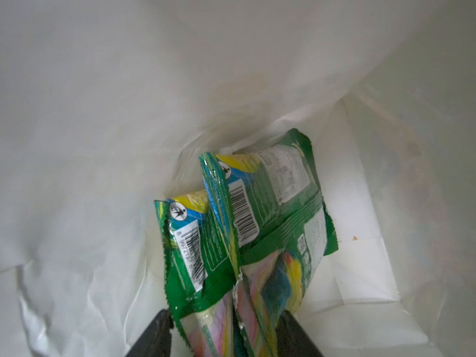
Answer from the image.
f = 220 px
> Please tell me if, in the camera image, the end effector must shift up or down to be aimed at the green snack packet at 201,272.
Go up to aim at the green snack packet at 201,272.
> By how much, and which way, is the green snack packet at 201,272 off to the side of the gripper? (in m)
I'd say 0.013 m left.
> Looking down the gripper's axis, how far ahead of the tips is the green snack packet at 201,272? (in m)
I'd say 0.012 m.
